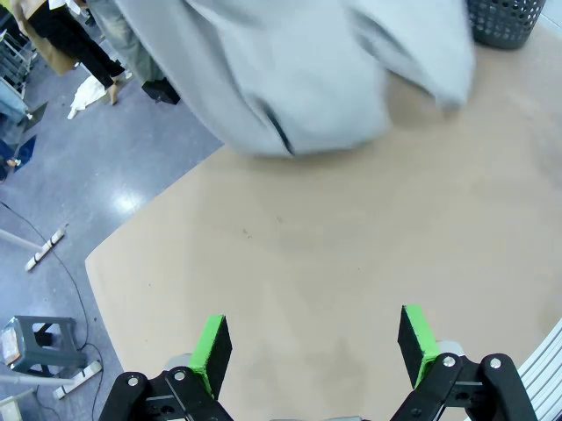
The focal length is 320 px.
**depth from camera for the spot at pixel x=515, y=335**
12.9 in

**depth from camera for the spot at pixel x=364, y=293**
16.1 in

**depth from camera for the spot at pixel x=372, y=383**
14.3 in

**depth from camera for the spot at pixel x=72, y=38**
60.3 in

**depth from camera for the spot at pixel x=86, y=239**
65.6 in

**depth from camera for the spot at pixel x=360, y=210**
17.8 in

